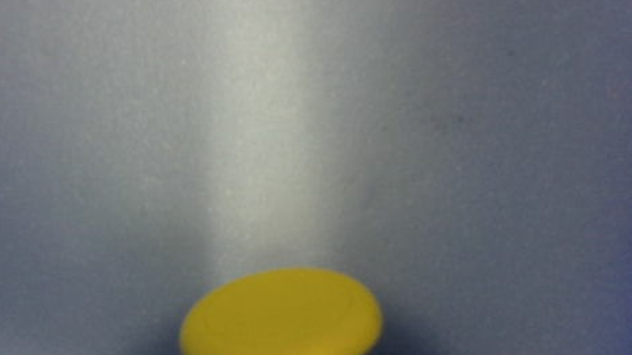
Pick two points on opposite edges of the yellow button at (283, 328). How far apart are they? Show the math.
True size: about 4.1 cm
Edges: (181, 348), (379, 310)
Apparent size = sqrt((379 - 181)^2 + (348 - 310)^2) = 202 px
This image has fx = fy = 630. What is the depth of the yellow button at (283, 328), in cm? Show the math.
Depth = focal length * true size / apparent size = 630 * 4.1 / 202 = 12.8 cm
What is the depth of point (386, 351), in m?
0.154
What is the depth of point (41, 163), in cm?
14.2
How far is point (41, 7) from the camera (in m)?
0.133
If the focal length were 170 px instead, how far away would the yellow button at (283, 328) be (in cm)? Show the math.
Depth = focal length * true size / apparent size = 170 * 4.1 / 202 = 3.5 cm
